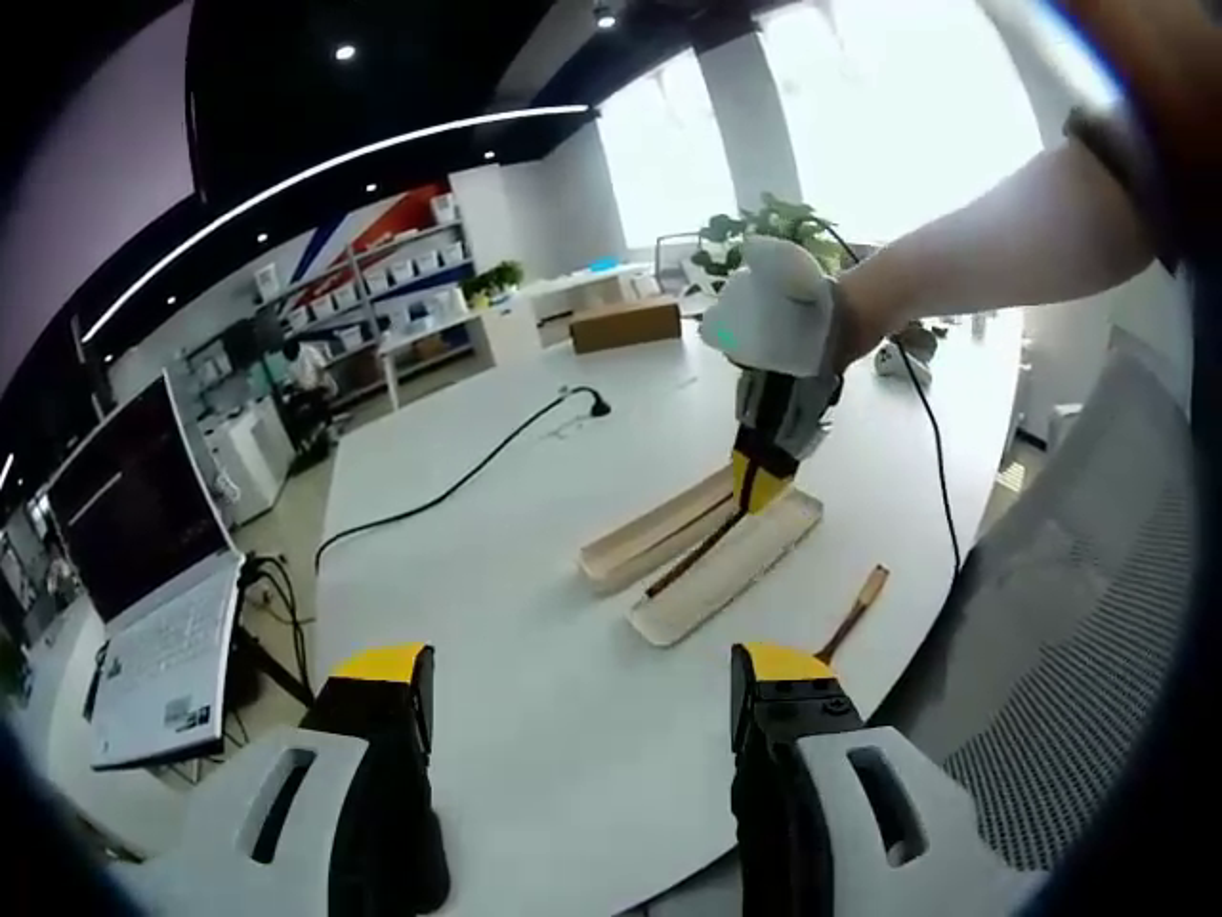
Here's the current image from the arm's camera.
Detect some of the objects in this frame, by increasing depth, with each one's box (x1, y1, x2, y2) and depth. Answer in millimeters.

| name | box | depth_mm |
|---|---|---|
| green potted plant | [691, 193, 844, 290] | 965 |
| cardboard box | [569, 296, 682, 353] | 1013 |
| gray mesh chair | [653, 233, 701, 296] | 2907 |
| green potted plant | [462, 260, 523, 308] | 3126 |
| cardboard box | [414, 334, 451, 361] | 4749 |

